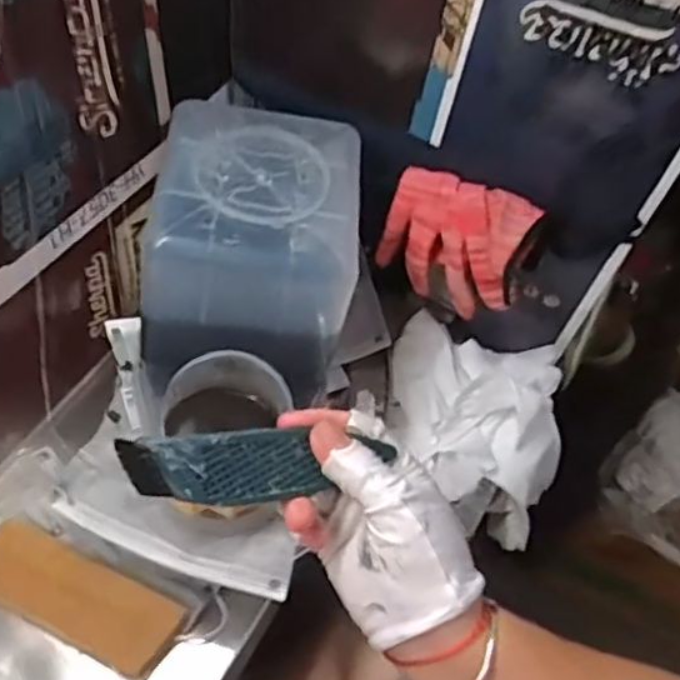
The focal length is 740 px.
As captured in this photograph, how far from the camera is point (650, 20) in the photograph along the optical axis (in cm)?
44.1

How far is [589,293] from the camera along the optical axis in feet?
1.902

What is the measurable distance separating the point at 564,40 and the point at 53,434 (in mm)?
457

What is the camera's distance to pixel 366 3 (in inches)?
21.57

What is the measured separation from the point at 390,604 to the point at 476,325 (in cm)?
34.3

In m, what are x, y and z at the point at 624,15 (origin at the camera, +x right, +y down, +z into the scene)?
(0.149, -0.171, 0.444)

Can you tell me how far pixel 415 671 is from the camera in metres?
0.355

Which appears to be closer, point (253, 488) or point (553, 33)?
point (253, 488)

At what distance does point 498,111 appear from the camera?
0.528m

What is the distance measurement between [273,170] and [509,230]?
0.539 feet

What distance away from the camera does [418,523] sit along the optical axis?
0.337 meters

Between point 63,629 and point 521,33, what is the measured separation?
0.475 m

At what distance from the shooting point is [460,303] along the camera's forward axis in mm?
572

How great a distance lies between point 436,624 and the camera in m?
0.339

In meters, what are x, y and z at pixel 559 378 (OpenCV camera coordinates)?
(0.172, 0.034, 0.622)

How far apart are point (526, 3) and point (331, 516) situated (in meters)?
0.310

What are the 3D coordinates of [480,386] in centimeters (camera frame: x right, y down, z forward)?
(10.6, 4.0, 59.1)

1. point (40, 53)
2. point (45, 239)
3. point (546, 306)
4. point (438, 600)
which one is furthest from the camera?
point (546, 306)

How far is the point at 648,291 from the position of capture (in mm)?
1555

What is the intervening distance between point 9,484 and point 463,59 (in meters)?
0.429

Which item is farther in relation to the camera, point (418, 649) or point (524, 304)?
point (524, 304)

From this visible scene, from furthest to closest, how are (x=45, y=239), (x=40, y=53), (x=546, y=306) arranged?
(x=546, y=306) > (x=45, y=239) > (x=40, y=53)

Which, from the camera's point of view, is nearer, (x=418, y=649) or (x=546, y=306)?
(x=418, y=649)
